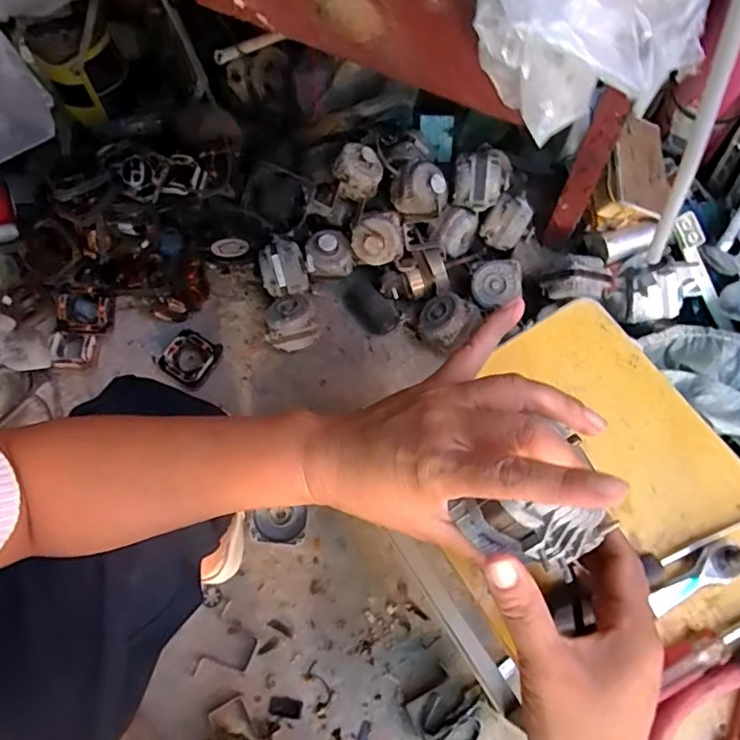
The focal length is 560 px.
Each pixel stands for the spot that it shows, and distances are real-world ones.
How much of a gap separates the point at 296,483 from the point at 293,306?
2.053 ft

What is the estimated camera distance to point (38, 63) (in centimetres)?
99.8

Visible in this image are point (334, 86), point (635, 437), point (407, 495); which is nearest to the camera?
point (407, 495)

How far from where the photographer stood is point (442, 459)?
267mm

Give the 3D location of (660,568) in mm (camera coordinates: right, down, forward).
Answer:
(203, 139, 396)

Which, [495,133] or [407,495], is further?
[495,133]

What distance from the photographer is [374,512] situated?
0.306 meters

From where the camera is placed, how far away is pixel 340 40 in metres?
0.435

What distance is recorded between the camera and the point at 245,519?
0.845 m

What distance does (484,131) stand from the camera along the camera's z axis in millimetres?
1067

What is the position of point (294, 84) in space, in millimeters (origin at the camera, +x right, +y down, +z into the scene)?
(-145, -547, 1080)

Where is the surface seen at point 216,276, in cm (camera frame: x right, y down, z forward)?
(-27.3, -16.6, 100.6)

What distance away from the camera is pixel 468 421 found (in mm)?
278

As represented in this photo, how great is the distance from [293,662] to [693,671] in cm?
55.8

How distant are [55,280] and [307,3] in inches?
26.98

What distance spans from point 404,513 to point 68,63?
1077 mm

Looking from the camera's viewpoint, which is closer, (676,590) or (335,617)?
(676,590)

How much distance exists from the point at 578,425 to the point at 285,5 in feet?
1.296

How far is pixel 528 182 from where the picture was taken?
1.018 meters

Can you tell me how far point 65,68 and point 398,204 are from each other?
2.120 feet

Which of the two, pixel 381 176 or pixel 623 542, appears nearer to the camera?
pixel 623 542

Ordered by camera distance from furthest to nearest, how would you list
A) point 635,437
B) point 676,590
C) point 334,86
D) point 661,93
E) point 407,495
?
point 334,86 → point 661,93 → point 635,437 → point 676,590 → point 407,495

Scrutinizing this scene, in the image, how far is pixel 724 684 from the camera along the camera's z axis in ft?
1.212
